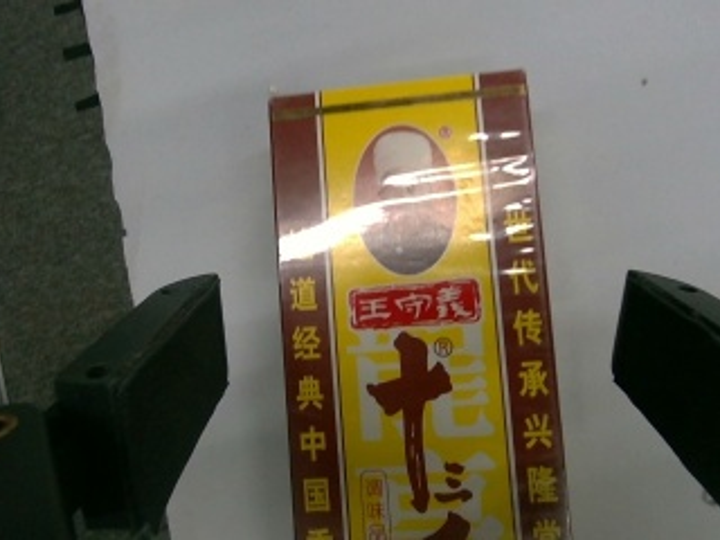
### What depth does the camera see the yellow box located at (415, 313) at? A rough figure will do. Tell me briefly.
About 11 cm from the camera.

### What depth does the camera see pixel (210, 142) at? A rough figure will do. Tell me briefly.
About 14 cm from the camera.

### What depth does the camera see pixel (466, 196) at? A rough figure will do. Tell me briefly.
About 11 cm from the camera.

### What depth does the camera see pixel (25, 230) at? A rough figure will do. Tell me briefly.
About 72 cm from the camera.

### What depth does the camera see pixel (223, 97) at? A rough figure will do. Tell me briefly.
About 14 cm from the camera.

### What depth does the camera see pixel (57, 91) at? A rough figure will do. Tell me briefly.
About 73 cm from the camera.

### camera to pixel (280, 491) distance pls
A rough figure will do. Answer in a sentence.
That's 13 cm.

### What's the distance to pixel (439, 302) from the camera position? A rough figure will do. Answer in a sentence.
It's 10 cm away.

